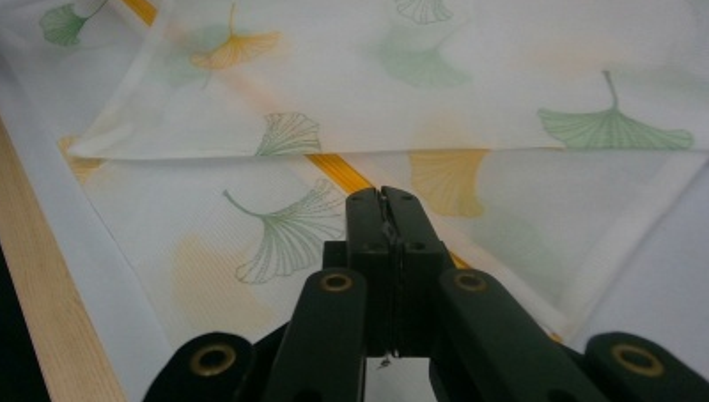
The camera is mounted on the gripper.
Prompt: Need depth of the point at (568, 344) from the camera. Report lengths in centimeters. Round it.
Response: Approximately 13 cm.

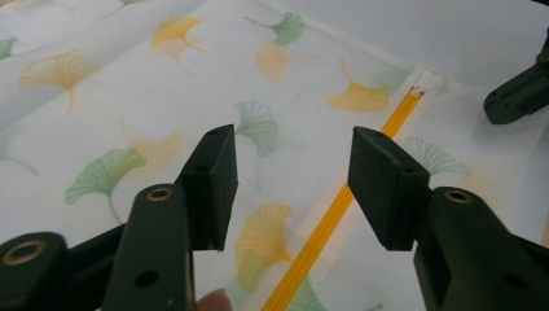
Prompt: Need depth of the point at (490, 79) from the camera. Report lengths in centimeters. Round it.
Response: Approximately 26 cm.

